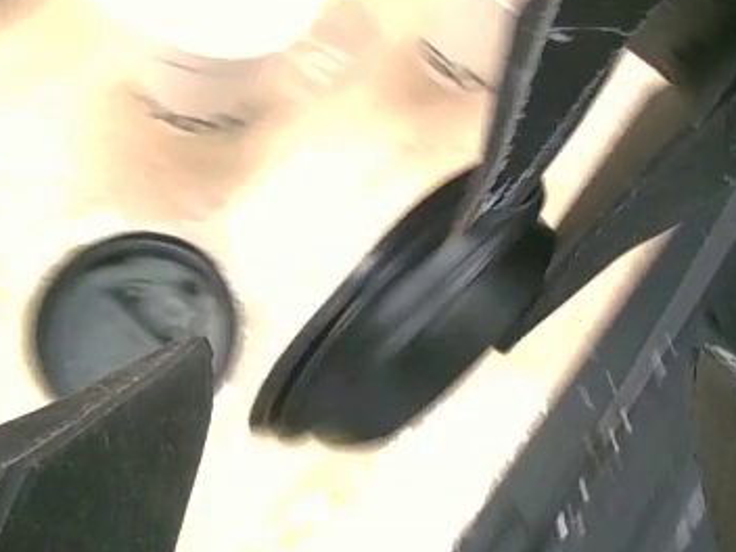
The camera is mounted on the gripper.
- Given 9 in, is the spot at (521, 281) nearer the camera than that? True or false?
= True
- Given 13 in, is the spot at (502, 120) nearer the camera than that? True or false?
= True
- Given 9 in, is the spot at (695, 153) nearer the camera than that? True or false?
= True
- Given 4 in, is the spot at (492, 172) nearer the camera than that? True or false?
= False
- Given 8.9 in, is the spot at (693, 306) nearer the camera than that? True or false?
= False
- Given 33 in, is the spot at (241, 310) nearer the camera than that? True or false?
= True
